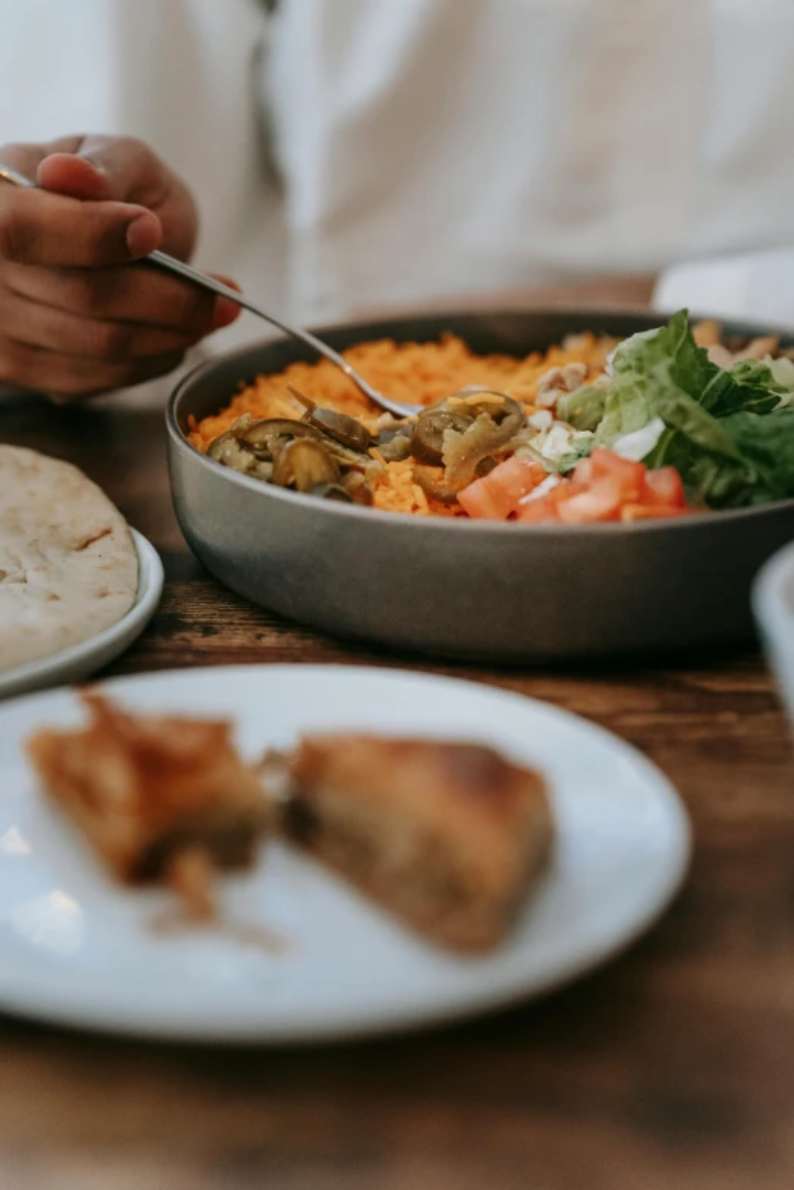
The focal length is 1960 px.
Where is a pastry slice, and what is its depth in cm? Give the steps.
Position in the image: (423, 830)
Edges: (289, 769), (536, 876)
Apparent size = √((536 - 289)² + (876 - 769)²) = 269 px
True size ≈ 7.0 cm
Depth = focal length × true size / apparent size = 1960 × 7.0 / 269 = 51.0 cm
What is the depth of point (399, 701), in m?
0.58
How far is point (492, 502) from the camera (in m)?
0.72
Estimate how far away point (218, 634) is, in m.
0.70
